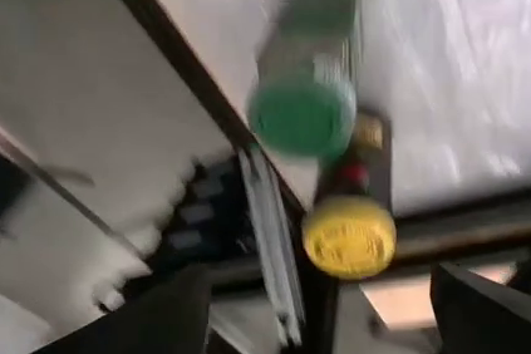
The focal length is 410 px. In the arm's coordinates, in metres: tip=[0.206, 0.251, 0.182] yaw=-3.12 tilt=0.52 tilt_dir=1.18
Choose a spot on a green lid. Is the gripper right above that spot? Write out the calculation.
Green lid: at (299, 109)
Going straight down, the gripper lands at: (362, 92)
Error right in the picture ≈ -0.024 m
Error up in the picture ≈ -0.002 m
Picture right, in the arm's axes = (cos(yaw), sin(yaw)) = (cos(-3.12), sin(-3.12)) = (-1.000, -0.022)
Picture up, in the arm's axes = (-sin(yaw), cos(yaw)) = (0.022, -1.000)
Move = error right × picture right + error up × picture up = -0.024 × (-1.000, -0.022) + (-0.002) × (0.022, -1.000) = (0.024, 0.003) m
Target = tip + move = (0.206, 0.251) + (0.024, 0.003) = (0.230, 0.254) m
Length of the move = √(0.024² + 0.003²) = 0.024 m
Lined up (within 0.02 m)? 0.024 ≥ 0.02, so no
